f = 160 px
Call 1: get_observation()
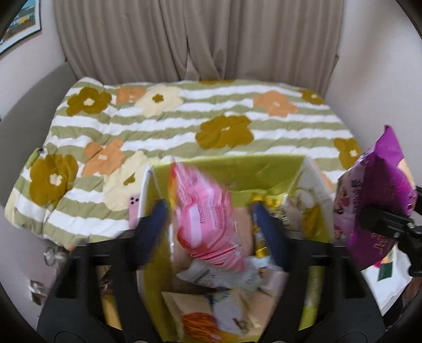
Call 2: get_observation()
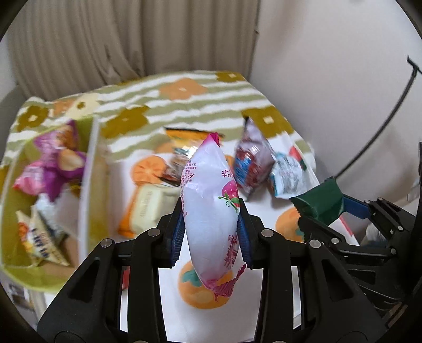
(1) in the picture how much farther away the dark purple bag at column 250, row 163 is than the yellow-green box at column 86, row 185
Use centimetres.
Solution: about 9.3 centimeters
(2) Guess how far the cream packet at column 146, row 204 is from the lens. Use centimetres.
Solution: about 23.1 centimeters
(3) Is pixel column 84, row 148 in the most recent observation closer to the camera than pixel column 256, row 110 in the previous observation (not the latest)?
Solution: yes
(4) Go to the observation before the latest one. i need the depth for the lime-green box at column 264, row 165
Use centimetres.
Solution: about 24.5 centimeters
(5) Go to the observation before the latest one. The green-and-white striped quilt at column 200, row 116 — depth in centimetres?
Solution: about 80.6 centimeters
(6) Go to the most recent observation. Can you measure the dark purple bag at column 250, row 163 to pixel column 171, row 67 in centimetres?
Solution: about 121.6 centimeters
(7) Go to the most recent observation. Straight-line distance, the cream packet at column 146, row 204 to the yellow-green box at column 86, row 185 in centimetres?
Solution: about 9.7 centimeters
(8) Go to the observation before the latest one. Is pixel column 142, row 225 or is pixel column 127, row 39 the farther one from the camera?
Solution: pixel column 127, row 39
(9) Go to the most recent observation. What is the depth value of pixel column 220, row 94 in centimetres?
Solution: about 91.6 centimeters
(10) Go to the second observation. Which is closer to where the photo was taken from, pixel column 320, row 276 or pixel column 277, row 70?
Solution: pixel column 320, row 276
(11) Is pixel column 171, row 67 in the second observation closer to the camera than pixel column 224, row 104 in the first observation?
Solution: no
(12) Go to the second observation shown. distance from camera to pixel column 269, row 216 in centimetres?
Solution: about 29.0 centimeters
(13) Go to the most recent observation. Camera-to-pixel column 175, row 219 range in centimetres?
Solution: about 9.0 centimeters
